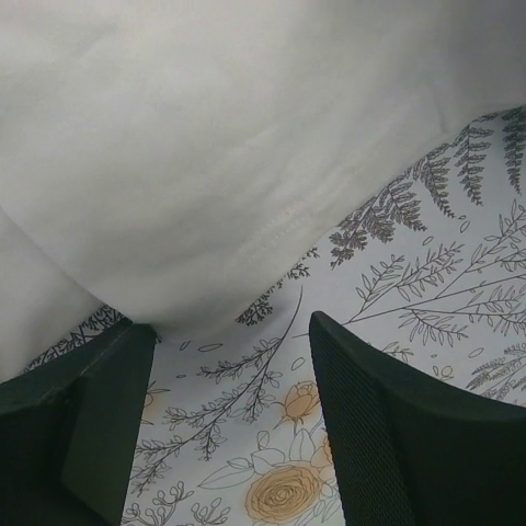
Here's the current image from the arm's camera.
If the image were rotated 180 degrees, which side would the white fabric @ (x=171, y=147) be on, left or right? right
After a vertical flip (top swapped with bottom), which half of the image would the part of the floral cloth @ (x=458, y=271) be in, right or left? right
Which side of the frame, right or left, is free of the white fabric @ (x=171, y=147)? right
